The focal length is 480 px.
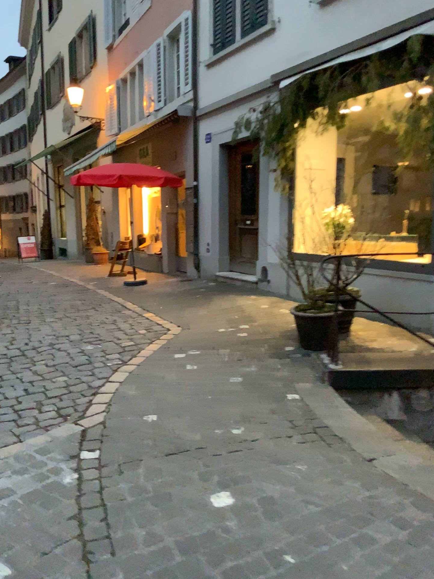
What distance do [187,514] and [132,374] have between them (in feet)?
6.37

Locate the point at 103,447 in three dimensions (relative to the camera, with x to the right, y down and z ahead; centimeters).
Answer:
(-65, 90, 277)

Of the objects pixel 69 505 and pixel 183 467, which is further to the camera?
pixel 183 467

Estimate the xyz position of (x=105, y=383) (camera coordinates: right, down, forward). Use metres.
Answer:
(-0.87, 0.74, 3.79)

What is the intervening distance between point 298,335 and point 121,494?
2.63 metres

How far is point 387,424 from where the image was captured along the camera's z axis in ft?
11.9

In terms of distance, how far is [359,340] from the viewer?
15.1 feet

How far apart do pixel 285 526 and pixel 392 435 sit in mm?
1236

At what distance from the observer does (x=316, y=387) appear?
3.66 metres

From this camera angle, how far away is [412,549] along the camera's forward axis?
1.89 metres

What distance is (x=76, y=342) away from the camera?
4.93 m

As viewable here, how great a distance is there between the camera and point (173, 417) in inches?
124

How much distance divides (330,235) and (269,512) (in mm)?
3078

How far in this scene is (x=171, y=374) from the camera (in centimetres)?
395

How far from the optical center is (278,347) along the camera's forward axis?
471 cm

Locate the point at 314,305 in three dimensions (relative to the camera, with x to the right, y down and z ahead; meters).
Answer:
(0.87, 0.15, 4.27)

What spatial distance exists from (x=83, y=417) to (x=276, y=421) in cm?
126

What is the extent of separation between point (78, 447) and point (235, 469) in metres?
0.94

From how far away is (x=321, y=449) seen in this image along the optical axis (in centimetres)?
268
